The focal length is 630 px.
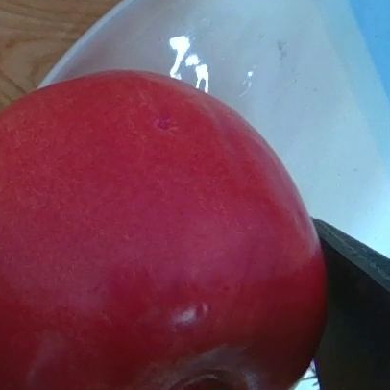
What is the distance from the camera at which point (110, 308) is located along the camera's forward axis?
96 millimetres

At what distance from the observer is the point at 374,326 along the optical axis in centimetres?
11.1

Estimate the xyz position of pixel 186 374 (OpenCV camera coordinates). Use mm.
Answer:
(-2, 28, 101)

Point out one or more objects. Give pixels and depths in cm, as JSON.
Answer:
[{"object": "apple", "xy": [131, 272], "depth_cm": 9.6}]

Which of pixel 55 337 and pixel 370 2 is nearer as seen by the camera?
pixel 55 337

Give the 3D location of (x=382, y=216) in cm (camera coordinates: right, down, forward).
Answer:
(5.7, 0.6, 20.0)

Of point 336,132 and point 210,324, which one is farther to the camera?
point 336,132

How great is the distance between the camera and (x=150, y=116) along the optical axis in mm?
109

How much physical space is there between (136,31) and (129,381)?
0.084 m

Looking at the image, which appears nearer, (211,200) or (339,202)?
(211,200)

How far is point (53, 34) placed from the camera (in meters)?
0.150

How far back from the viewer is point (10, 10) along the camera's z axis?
14.4 cm

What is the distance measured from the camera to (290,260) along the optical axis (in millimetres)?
110

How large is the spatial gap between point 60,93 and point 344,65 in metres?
0.089

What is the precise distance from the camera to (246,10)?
6.16 inches

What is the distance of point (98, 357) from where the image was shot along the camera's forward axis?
96 mm

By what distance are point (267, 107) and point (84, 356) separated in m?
0.096
